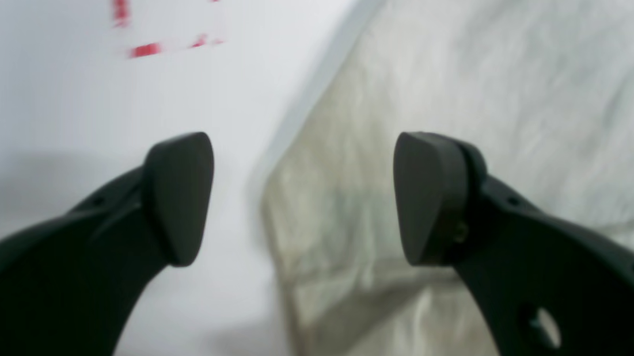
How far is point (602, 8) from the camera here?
0.180 m

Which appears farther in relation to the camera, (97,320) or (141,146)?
(141,146)

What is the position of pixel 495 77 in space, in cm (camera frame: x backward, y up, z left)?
(-19.1, 6.1, -10.9)

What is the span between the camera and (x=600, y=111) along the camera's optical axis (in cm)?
18.3

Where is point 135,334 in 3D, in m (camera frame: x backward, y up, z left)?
(-0.230, -0.116, 0.135)

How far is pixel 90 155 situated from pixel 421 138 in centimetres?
25.4

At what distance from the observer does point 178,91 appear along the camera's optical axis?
0.740 ft

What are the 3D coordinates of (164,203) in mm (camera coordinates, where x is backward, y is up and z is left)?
(-79, -6, 39)

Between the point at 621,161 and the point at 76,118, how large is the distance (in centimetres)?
37.4

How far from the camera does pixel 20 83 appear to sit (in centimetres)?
25.2

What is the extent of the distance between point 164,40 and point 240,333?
8.61 inches

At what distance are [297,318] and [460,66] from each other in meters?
0.192

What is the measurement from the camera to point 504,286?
71mm

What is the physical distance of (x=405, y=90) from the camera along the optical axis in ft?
0.651

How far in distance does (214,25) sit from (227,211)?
0.134 metres

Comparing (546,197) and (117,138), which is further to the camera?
(117,138)

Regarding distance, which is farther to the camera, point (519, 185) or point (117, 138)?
point (117, 138)

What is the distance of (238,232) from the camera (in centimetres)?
21.5

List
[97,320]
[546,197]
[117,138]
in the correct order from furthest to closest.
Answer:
[117,138], [546,197], [97,320]

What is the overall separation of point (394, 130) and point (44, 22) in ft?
0.973

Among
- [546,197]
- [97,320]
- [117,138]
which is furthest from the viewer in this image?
[117,138]

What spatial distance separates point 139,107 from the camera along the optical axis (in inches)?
9.12

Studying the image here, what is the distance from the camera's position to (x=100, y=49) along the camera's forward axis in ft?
0.784
